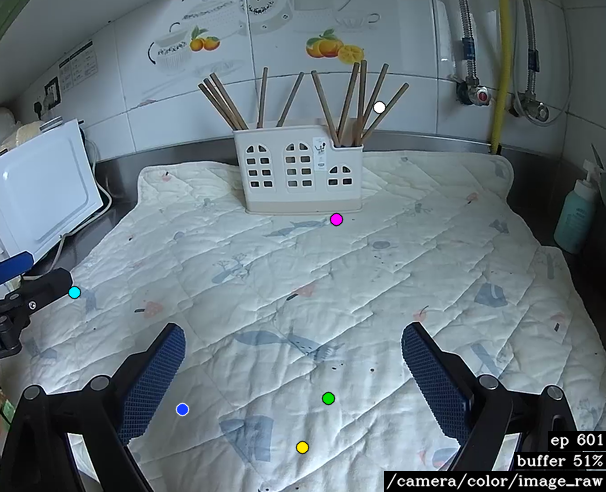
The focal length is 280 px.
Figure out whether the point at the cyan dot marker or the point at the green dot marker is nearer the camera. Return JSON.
{"answer": "point at the green dot marker"}
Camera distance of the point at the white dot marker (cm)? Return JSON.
{"answer_cm": 43.5}
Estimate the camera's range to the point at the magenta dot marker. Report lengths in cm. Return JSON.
{"answer_cm": 42.0}
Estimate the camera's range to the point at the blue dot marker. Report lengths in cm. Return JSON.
{"answer_cm": 18.2}
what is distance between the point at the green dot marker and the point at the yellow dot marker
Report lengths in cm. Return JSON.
{"answer_cm": 4.6}
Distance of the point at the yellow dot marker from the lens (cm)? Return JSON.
{"answer_cm": 15.7}
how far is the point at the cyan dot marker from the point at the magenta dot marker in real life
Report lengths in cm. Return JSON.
{"answer_cm": 42.2}
